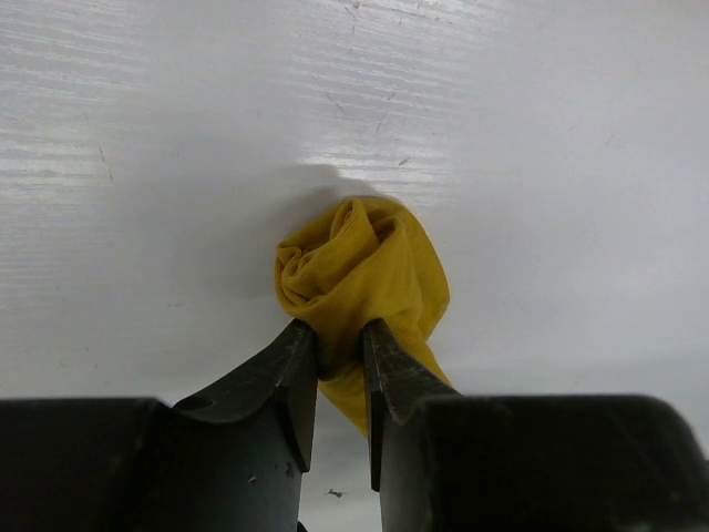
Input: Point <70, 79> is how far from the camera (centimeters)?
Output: about 10.7 cm
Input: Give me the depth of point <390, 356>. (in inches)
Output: about 4.0 in
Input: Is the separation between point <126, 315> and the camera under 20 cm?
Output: yes
